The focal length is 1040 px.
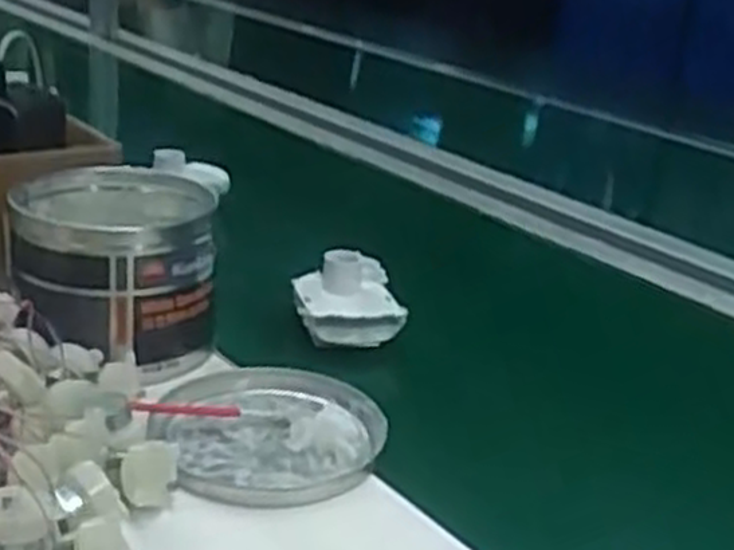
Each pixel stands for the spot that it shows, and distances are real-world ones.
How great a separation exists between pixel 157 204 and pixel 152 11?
7.211ft

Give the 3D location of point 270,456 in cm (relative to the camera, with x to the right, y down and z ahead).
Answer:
(-5.3, 9.9, 56.7)

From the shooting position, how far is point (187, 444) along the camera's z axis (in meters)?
0.567

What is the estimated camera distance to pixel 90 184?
2.291 ft

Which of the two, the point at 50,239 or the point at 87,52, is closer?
the point at 50,239

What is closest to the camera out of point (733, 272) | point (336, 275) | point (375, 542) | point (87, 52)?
point (375, 542)

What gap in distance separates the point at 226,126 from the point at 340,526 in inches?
35.76

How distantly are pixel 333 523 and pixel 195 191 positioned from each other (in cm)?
28.3

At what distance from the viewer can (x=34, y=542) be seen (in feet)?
1.512

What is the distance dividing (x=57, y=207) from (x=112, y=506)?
281 mm

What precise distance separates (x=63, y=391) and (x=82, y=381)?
1.3 cm

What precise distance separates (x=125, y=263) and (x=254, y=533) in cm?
18.3

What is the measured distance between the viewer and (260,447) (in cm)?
57.4

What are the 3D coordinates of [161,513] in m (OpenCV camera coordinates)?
(-0.100, 0.116, 0.508)

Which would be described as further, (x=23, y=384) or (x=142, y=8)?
(x=142, y=8)

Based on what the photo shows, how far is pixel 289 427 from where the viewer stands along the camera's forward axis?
583mm

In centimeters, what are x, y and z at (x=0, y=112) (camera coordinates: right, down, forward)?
(-25.1, -11.2, 71.2)

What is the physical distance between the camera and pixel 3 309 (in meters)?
0.559

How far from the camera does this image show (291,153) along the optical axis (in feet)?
4.418

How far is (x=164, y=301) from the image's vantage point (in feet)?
2.040

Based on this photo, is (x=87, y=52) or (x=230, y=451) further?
(x=87, y=52)

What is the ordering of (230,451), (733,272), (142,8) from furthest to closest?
(142,8), (733,272), (230,451)

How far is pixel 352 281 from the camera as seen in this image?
0.737 m
